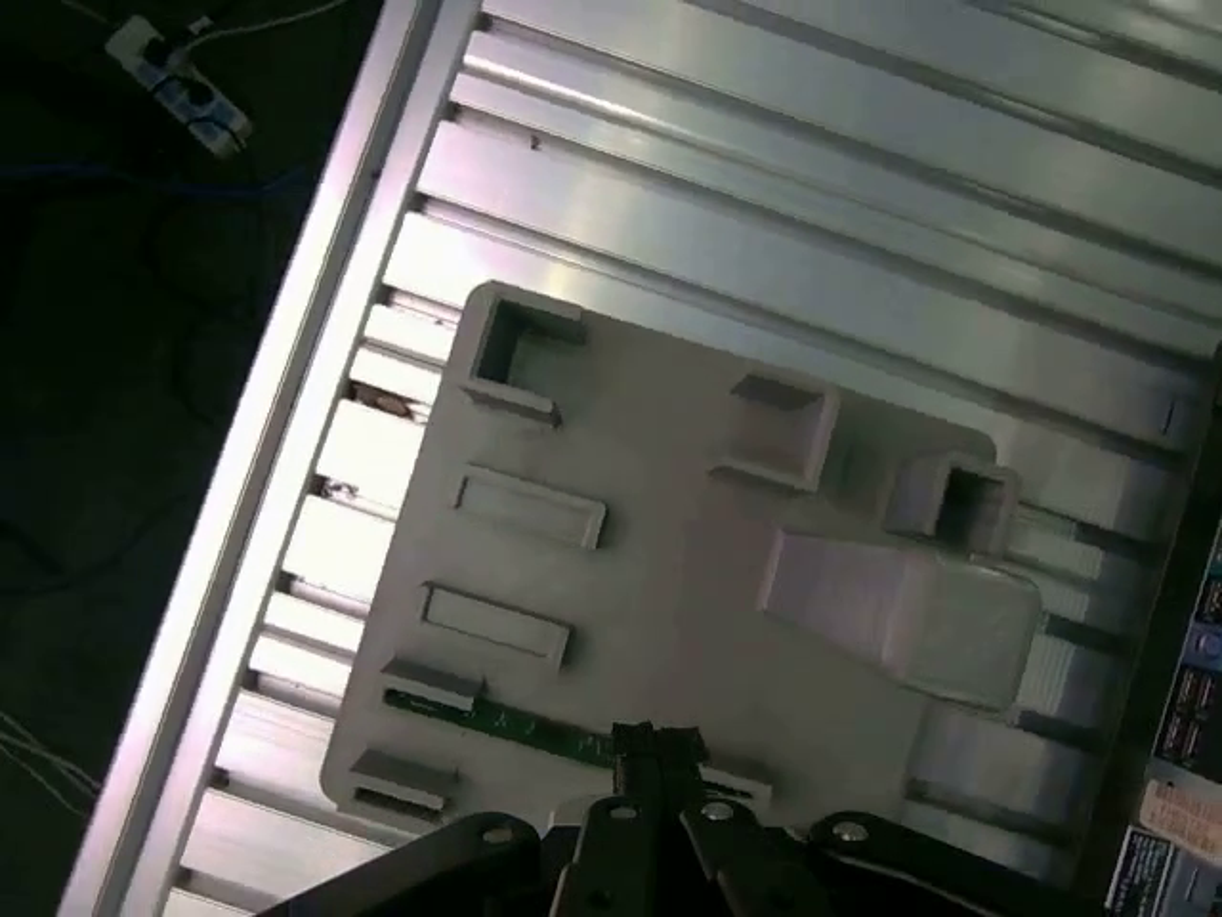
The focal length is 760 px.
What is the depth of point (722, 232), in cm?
30.4
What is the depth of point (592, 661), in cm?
28.8
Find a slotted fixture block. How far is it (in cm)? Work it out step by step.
Location: (951, 497)
Edge pixels: (893, 483), (1013, 516)
Apparent size = √((1013 − 893)² + (516 − 483)²) = 124 px
Real size ≈ 4.2 cm
Distance from the camera = focal length × real size / apparent size = 760 × 4.2 / 124 = 25.7 cm
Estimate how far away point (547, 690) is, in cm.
28.8
